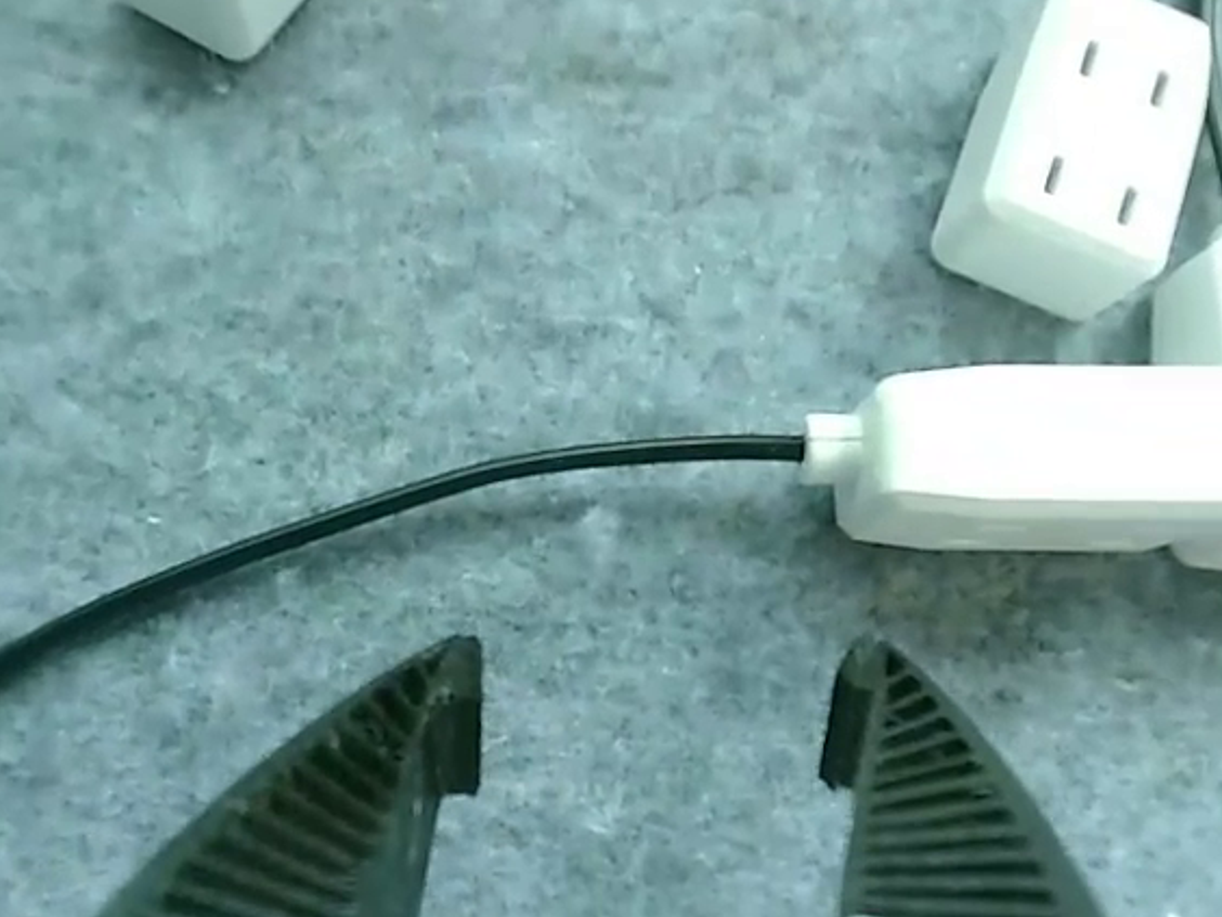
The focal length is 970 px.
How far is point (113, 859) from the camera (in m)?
0.137
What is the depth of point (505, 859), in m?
0.139
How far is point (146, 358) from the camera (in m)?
0.152
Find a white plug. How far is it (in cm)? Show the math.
Pixel: (1030, 458)
Opposite edges: (1014, 548), (1016, 364)
Size in pixels = √((1016 - 1014)² + (548 - 364)²) = 184 px
Real size ≈ 2.6 cm
Depth = focal length · real size / size in pixels = 970 · 2.6 / 184 = 13.7 cm
